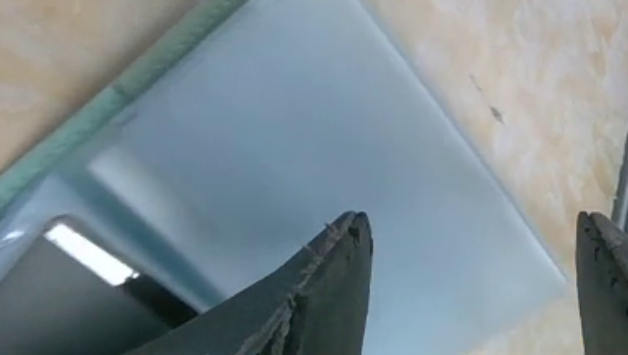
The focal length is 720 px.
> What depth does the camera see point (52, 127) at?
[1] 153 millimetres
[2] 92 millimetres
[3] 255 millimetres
1
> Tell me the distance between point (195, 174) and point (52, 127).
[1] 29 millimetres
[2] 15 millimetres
1
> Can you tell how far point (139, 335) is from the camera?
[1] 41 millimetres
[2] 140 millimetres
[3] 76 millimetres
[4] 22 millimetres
2
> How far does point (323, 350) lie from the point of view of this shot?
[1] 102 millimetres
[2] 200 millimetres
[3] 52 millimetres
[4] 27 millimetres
1
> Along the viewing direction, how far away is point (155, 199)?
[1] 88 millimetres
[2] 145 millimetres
2
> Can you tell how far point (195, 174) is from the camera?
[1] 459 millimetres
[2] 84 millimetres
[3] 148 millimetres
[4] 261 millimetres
3
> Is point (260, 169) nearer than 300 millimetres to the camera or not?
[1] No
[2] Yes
2
